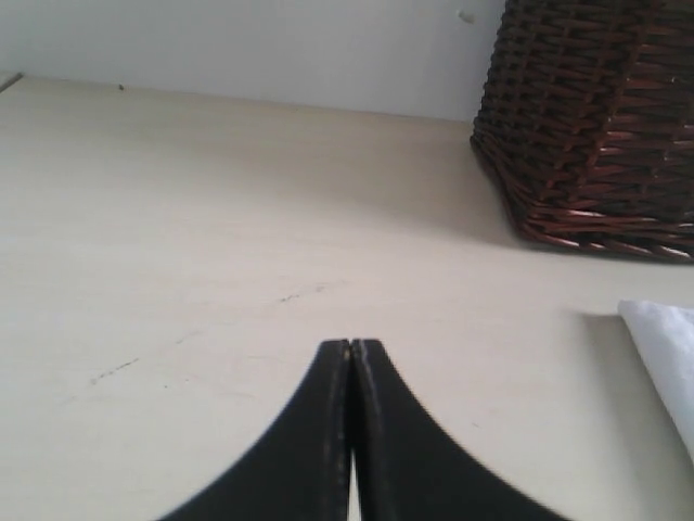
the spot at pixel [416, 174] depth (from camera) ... 554 millimetres.
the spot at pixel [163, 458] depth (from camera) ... 272 millimetres.
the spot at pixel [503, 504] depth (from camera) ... 61 millimetres.
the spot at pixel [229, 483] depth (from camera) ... 66 millimetres.
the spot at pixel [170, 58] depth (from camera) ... 645 millimetres.
